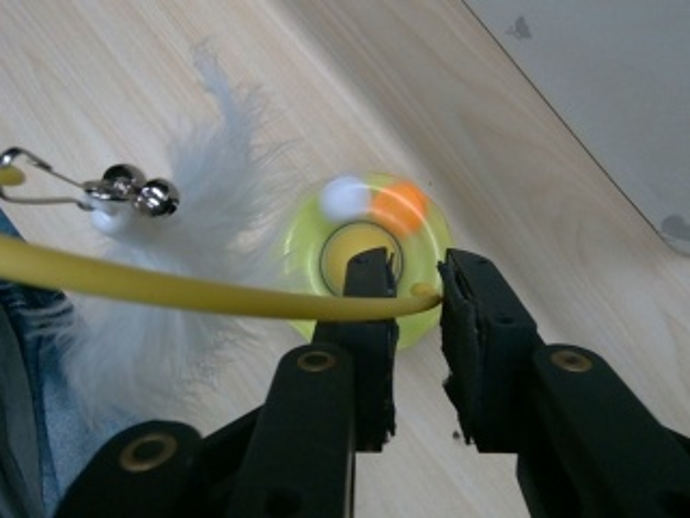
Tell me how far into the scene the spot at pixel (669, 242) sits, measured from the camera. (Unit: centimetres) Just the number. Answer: 24.4
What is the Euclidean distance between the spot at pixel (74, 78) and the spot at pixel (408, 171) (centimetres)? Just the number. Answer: 20.3
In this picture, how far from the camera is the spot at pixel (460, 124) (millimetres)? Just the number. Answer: 262
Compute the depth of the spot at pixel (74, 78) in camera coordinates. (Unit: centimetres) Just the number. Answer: 28.3
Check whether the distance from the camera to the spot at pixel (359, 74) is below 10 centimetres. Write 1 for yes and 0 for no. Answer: 0
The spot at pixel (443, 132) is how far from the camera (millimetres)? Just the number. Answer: 262
